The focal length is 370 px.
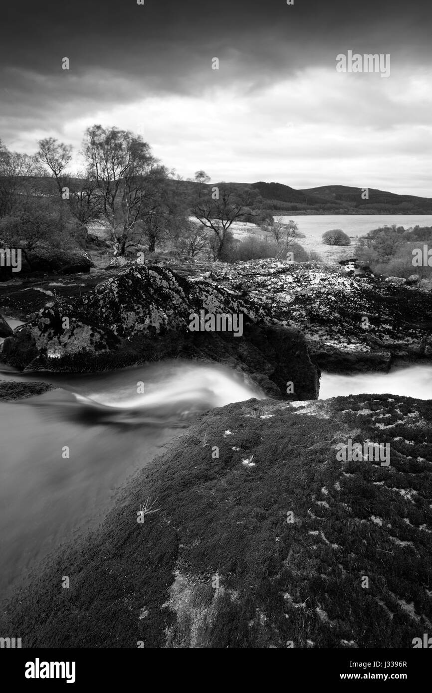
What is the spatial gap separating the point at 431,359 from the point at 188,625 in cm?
1213

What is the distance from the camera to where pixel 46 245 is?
2628cm

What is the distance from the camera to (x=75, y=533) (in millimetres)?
4289

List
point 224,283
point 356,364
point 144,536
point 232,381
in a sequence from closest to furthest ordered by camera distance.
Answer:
point 144,536, point 232,381, point 356,364, point 224,283

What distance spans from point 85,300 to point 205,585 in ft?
25.4

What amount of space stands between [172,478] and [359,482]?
2261mm

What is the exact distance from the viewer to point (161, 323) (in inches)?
366

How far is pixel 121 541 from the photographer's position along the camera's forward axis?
3.91 m

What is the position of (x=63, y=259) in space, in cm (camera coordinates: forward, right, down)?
(2606, -1073, -609)

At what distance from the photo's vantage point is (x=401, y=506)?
12.1ft

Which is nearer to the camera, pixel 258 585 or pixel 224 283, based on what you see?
pixel 258 585

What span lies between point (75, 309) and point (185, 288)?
292 cm

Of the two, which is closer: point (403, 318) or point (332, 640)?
point (332, 640)

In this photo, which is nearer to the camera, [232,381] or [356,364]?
[232,381]

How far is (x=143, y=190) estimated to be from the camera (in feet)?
119

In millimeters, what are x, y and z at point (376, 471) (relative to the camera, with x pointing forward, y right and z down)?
(4141, 1799, 1398)

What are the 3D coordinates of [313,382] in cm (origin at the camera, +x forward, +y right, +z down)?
(949, 250, 91)

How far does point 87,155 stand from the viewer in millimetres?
39156

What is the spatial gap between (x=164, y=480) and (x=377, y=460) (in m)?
2.62

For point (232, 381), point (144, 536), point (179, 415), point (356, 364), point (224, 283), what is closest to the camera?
point (144, 536)

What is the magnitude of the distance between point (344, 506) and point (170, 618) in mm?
1934

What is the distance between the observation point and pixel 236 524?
12.5 ft

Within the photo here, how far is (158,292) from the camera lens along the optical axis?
9.74 metres
